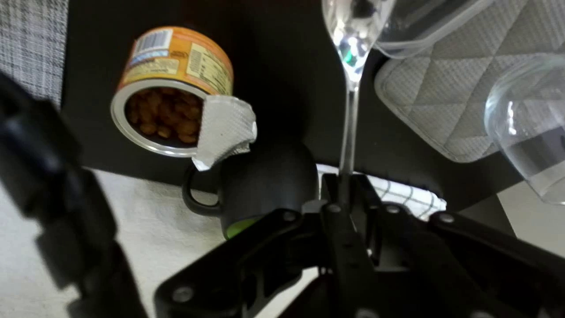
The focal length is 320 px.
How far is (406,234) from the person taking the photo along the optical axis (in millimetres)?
105

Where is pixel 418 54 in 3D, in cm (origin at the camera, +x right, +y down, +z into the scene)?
(11.0, -8.7, 26.8)

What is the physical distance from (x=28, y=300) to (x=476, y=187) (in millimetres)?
552

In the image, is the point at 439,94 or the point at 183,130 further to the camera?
the point at 439,94

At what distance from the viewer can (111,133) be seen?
0.35 metres

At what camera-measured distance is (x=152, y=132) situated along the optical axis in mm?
273

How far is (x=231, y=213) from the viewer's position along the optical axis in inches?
11.42

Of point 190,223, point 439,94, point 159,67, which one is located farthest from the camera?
point 190,223

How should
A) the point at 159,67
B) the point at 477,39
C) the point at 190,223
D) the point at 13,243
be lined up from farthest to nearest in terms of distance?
the point at 190,223 → the point at 13,243 → the point at 477,39 → the point at 159,67

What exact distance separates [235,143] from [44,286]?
25.1 centimetres

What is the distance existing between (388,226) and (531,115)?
0.30 metres

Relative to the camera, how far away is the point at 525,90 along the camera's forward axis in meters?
0.29

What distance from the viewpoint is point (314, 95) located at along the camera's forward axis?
31.2 cm

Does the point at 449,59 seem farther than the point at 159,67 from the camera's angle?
Yes

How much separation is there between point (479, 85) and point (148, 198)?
394mm

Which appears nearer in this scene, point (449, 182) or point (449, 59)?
point (449, 59)

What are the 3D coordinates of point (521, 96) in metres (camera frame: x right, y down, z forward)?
(0.216, -0.059, 0.297)

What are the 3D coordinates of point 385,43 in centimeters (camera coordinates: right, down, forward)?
(7.4, -8.6, 23.8)

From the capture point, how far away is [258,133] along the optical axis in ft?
1.04

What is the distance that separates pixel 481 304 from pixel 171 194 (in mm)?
415

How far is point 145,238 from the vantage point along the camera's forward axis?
39.7 cm

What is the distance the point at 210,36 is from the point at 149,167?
0.21 metres

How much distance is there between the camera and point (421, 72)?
28.3 centimetres
